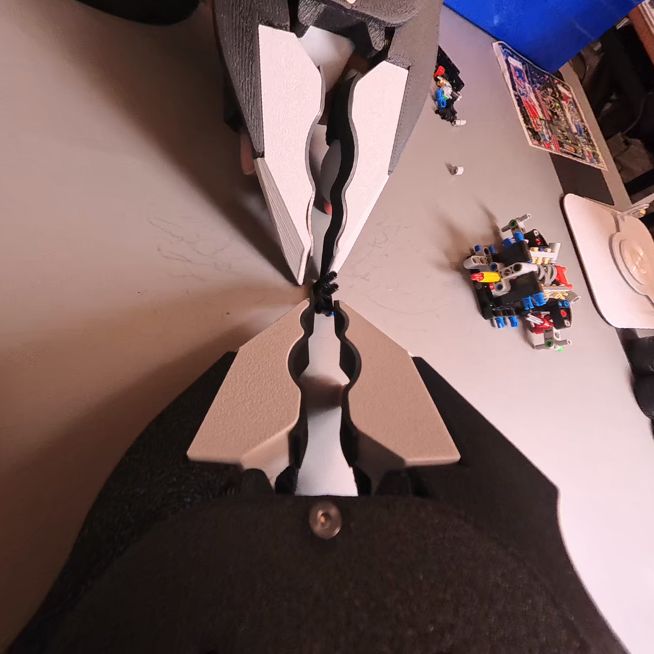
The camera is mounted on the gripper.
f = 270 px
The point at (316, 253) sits 172 millimetres from the camera.
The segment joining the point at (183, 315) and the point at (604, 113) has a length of 2122 millimetres.
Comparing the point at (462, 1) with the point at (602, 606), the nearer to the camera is the point at (602, 606).
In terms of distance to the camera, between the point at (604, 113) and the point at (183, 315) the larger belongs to the point at (604, 113).
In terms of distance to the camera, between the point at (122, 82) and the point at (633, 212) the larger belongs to the point at (633, 212).
